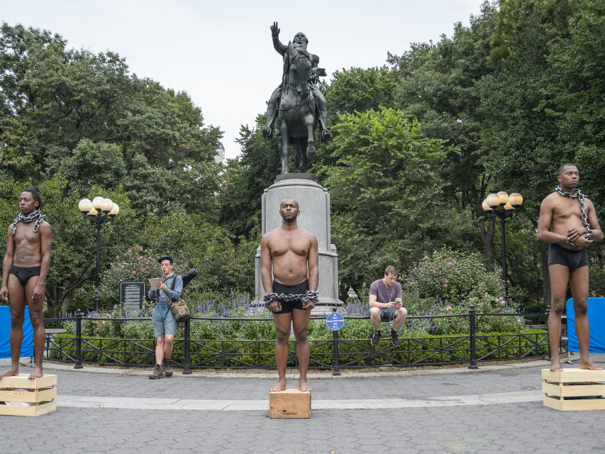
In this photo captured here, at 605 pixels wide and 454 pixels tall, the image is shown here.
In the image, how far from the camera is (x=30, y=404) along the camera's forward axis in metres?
6.03

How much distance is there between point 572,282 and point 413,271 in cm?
1253

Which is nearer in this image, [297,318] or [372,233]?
[297,318]

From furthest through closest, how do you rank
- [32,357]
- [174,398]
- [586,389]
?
[32,357] → [174,398] → [586,389]

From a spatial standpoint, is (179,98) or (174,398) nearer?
(174,398)

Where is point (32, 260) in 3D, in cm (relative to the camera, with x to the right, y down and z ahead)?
(-326, 41, 641)

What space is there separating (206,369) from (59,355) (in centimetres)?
394

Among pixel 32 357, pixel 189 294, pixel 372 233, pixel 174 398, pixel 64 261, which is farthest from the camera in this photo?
pixel 372 233

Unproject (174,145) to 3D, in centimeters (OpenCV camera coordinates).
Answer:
(-816, -521, 3376)

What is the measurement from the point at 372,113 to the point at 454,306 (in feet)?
57.0

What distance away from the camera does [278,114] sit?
14.1 m

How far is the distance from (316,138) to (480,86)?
1572 centimetres

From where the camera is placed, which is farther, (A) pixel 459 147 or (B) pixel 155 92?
(B) pixel 155 92

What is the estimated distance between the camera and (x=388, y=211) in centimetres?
2802

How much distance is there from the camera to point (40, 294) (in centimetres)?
633

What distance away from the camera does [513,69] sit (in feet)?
82.0

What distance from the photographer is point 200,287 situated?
21.4 metres

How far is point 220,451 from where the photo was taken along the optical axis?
4.45 meters

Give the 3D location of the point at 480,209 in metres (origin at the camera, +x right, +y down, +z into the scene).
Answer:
(11.60, -1.13, 34.65)

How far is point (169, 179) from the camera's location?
3191cm

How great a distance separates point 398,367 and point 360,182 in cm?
1833

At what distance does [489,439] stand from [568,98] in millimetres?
19860

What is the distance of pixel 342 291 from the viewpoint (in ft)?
102
